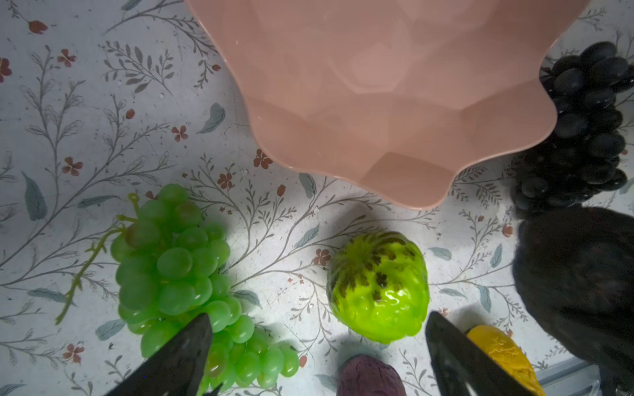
<question>Write the position of the green grapes relative to the camera as x, y, z, in mm, using the axes x right, y down, z forward.</question>
<answer>(-83, 38, 127)</answer>
